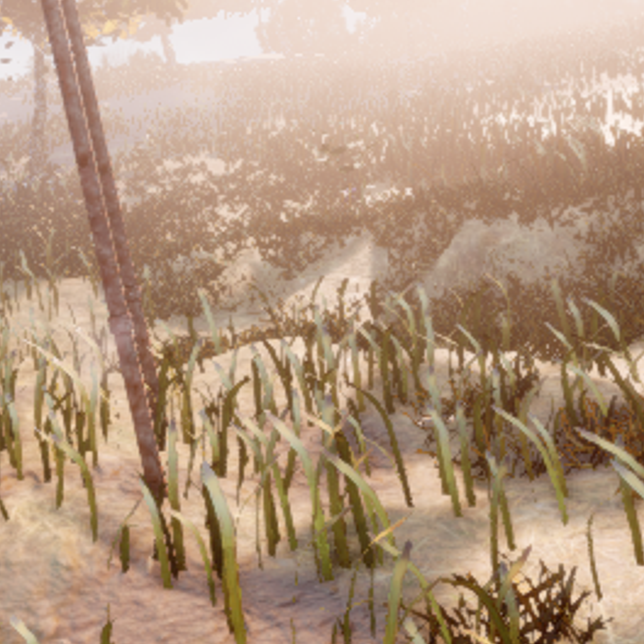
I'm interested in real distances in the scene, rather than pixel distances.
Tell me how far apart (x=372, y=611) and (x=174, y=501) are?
160 centimetres

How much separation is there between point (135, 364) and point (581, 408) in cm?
380

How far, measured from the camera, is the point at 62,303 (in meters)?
15.6

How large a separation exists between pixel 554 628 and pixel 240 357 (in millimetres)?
6150

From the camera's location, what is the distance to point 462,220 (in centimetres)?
1481

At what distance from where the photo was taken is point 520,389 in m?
8.35

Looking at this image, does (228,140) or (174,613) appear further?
(228,140)

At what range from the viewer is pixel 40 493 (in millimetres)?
6396

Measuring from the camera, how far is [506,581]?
4.14 meters

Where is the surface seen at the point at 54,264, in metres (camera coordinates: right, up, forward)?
(-5.76, 1.23, 16.05)

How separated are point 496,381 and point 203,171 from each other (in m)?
21.7

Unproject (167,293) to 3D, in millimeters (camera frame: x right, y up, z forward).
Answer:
(-2938, 558, 14406)

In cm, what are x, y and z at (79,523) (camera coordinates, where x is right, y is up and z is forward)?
(-189, -152, 604)

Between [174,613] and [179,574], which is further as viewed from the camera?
[179,574]

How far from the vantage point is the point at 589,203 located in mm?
14373

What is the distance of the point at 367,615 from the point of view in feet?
17.0

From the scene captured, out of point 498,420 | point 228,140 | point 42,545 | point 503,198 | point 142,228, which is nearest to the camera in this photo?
point 42,545

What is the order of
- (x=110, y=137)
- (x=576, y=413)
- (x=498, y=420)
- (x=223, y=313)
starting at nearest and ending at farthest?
(x=498, y=420) → (x=576, y=413) → (x=223, y=313) → (x=110, y=137)

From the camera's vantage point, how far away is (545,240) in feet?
45.4

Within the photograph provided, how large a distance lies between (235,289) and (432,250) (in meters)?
3.70

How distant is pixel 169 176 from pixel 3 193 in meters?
6.35

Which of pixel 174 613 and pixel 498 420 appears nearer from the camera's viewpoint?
pixel 174 613

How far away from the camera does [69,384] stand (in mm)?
8290
